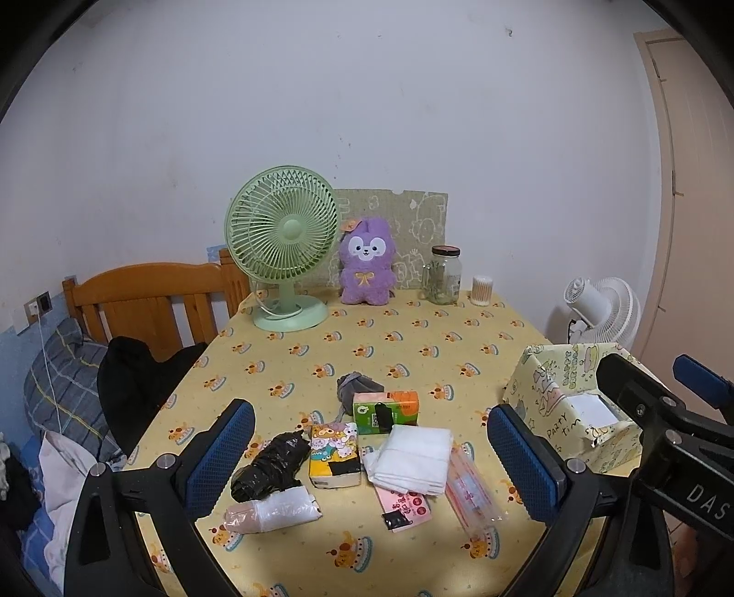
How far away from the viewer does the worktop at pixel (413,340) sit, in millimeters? Approximately 532 millimeters.
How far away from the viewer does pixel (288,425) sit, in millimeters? Approximately 328 millimeters.
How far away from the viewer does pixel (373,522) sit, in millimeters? Approximately 212 millimeters.
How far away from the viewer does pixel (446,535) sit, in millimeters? Approximately 196 millimeters.
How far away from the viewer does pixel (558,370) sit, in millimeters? Approximately 317 millimeters.
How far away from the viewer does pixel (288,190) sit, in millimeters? Approximately 430 millimeters.
